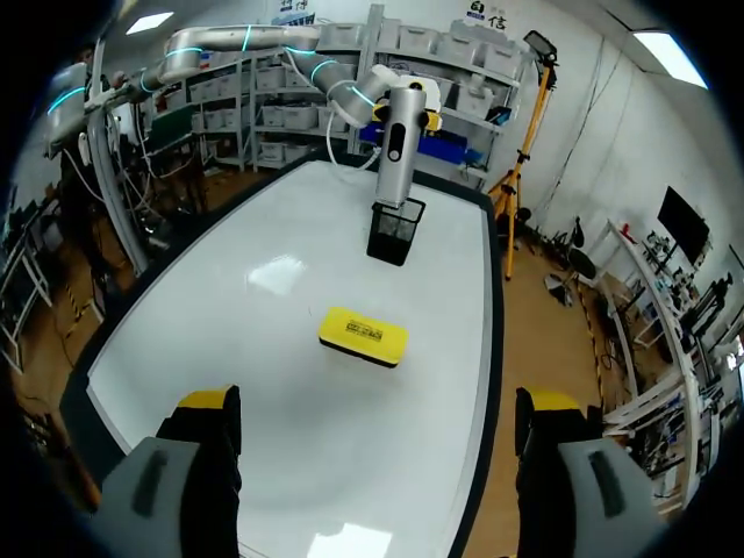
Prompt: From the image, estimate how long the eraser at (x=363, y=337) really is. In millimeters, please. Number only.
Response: 110

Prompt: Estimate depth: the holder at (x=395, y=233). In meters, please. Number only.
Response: 0.393

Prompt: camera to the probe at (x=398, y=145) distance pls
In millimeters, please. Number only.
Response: 295

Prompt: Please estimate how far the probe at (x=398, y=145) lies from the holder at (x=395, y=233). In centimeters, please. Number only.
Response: 14.3

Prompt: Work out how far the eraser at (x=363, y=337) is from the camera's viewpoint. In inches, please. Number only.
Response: 11.8

